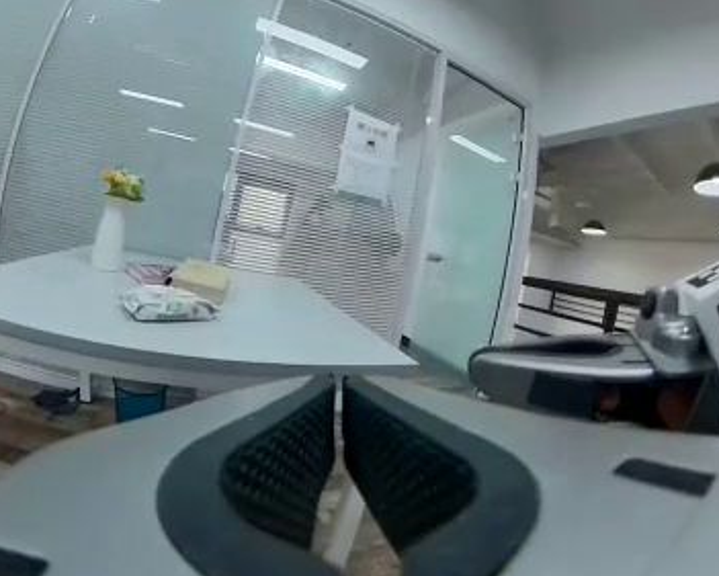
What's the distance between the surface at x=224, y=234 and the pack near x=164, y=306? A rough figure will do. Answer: Straight line: 0.9 m.
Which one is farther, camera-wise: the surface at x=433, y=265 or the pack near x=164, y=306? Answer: I think the surface at x=433, y=265.
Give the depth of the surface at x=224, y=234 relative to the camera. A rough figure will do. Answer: 1.4 m from the camera.
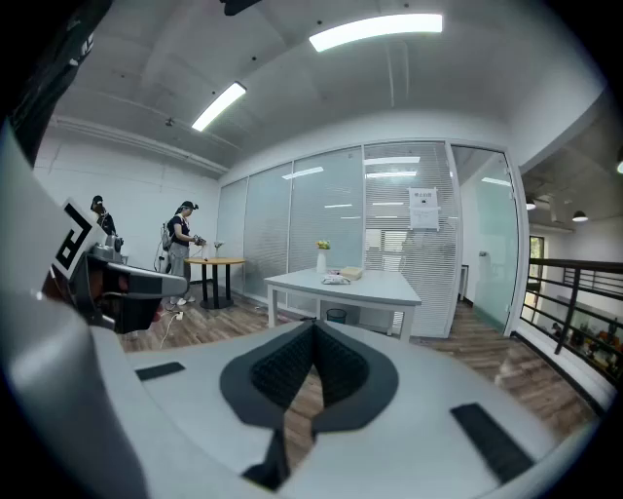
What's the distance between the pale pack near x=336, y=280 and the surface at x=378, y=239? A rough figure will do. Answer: Straight line: 1.0 m.
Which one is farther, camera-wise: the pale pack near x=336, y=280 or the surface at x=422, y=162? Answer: I think the surface at x=422, y=162.
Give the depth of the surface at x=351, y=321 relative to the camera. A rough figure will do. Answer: 1.8 m from the camera.
